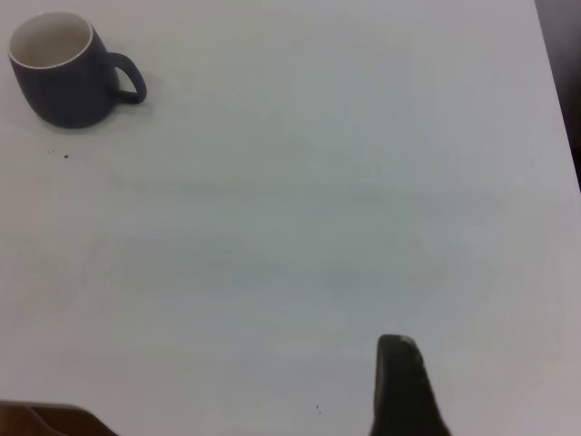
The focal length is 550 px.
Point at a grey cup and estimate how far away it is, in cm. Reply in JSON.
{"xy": [64, 77], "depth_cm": 51.7}
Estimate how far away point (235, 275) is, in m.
0.508
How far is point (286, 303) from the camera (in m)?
0.495
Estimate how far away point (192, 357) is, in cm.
47.4
